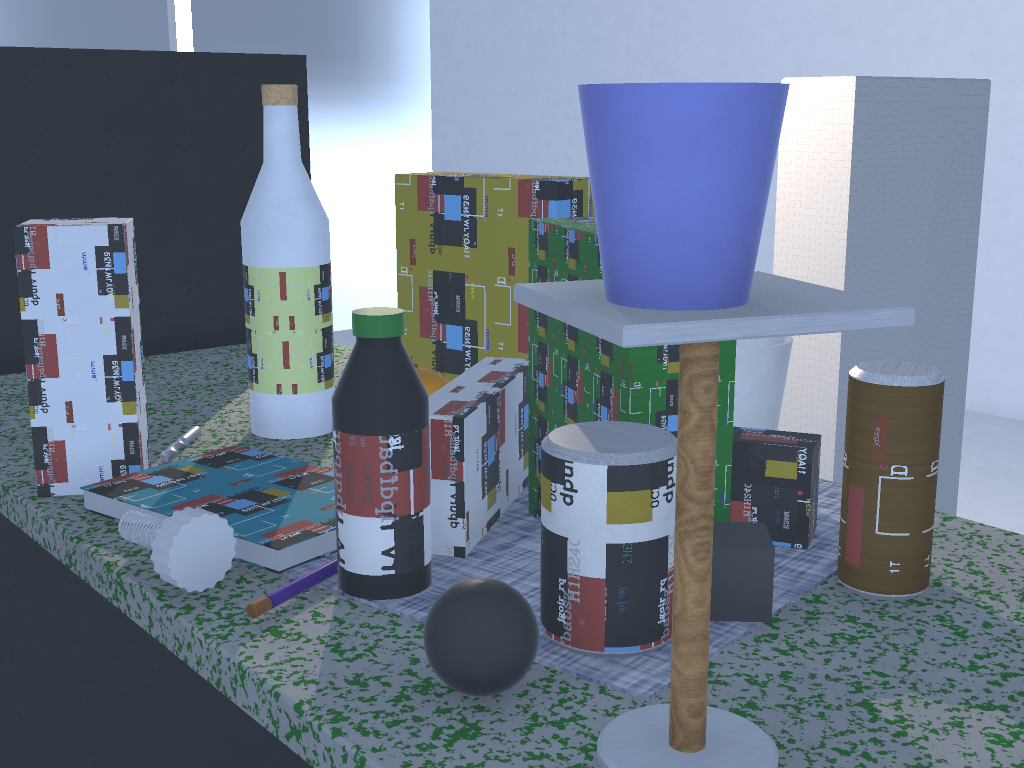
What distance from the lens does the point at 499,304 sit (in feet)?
3.37

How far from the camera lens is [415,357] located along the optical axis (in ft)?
3.61

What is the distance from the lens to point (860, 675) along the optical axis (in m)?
0.62

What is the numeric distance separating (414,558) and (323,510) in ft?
0.42

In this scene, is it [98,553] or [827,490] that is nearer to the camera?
[98,553]

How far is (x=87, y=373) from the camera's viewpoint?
2.939 feet

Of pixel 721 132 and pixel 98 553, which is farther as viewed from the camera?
pixel 98 553

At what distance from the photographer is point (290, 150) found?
40.91 inches

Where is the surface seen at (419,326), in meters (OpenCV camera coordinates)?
(-0.082, -0.051, 1.090)

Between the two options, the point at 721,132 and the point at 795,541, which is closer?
the point at 721,132

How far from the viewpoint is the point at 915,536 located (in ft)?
2.31

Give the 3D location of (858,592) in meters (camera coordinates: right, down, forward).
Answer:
(0.204, 0.123, 0.720)

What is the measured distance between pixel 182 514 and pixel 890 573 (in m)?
0.41

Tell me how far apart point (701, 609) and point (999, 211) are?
13.396ft

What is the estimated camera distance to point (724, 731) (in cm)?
54.9

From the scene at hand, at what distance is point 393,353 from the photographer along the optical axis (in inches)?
27.41

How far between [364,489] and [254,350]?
1.311 feet
